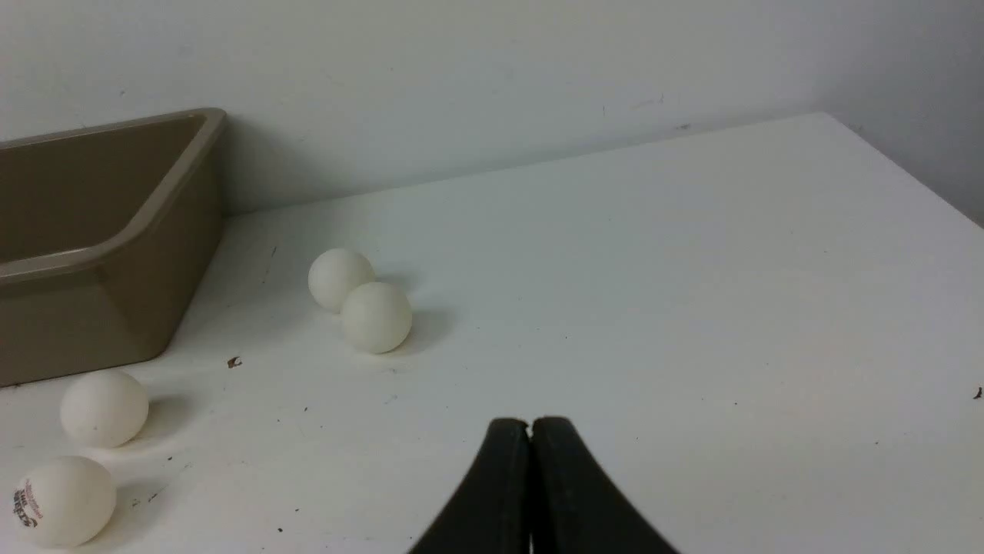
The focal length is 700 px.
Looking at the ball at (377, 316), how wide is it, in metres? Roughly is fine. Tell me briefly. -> The ball at (377, 316) has a width of 0.04 metres.
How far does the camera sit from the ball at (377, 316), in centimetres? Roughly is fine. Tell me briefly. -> The depth of the ball at (377, 316) is 39 centimetres.
